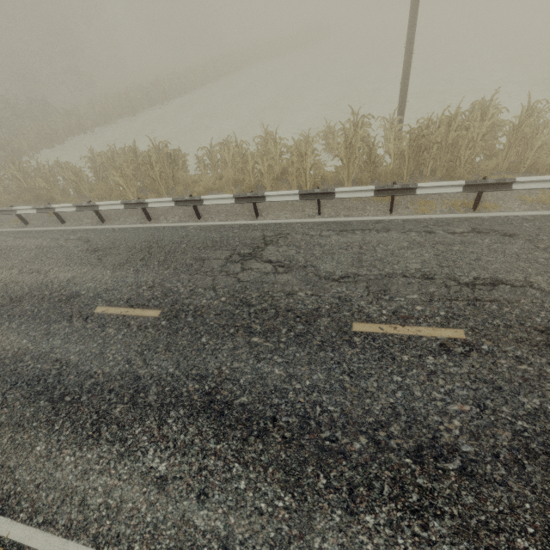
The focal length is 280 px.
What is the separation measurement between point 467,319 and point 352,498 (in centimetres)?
334

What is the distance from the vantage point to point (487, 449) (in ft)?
11.3

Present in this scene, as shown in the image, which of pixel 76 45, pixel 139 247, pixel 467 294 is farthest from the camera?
pixel 76 45

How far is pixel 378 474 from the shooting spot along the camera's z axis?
11.3 feet

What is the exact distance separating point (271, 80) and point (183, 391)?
32.1 m

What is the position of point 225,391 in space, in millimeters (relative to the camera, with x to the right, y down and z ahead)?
(-816, 1924, 4543)

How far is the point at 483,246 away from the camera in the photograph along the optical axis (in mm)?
5887

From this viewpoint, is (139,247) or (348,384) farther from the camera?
(139,247)

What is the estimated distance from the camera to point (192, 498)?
3.64 meters

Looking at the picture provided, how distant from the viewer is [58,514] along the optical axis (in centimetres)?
380

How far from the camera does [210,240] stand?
789 centimetres

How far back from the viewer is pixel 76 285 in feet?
24.1

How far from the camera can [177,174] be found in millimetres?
11211

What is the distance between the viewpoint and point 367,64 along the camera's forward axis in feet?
82.5

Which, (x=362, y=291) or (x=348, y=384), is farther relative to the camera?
(x=362, y=291)

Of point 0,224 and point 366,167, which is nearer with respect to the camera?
point 366,167

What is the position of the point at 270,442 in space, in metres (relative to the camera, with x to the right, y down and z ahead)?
(-0.07, 2.38, 3.92)

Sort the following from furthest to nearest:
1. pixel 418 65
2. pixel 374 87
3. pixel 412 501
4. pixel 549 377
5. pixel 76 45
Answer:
pixel 76 45, pixel 418 65, pixel 374 87, pixel 549 377, pixel 412 501

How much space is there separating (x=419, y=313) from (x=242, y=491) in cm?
394
